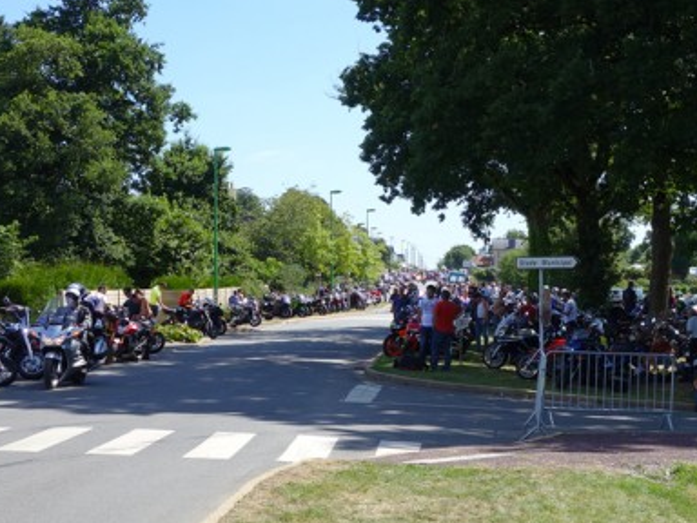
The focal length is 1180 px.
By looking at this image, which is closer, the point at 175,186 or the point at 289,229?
the point at 175,186

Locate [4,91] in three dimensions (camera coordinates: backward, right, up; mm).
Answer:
(-50311, -14289, 7033)

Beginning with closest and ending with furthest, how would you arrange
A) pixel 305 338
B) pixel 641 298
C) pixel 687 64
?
1. pixel 687 64
2. pixel 305 338
3. pixel 641 298

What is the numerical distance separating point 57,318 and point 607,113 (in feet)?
34.8

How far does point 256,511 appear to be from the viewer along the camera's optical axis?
848 centimetres

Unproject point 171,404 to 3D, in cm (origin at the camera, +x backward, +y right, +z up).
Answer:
(-1819, -271, -219)

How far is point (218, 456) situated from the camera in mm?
12437

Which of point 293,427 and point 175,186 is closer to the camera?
point 293,427

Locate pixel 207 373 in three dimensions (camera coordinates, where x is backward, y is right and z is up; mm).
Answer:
(-24325, -2877, -2294)

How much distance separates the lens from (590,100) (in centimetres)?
2078

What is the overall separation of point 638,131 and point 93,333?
36.8 feet

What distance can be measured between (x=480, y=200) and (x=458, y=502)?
32830 mm

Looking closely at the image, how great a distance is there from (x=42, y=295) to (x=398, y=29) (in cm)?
1642

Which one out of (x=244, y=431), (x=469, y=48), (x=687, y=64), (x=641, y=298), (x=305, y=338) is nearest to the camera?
(x=244, y=431)

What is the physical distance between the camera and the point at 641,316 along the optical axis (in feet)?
102

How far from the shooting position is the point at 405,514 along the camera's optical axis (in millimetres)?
8452

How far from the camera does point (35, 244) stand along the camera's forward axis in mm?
50114

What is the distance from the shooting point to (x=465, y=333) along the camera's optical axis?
99.0ft

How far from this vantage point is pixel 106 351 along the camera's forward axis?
24.3 meters

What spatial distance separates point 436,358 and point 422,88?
5750 millimetres

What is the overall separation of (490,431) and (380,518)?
24.5ft

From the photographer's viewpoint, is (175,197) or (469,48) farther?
(175,197)

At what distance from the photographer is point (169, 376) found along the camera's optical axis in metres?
23.4
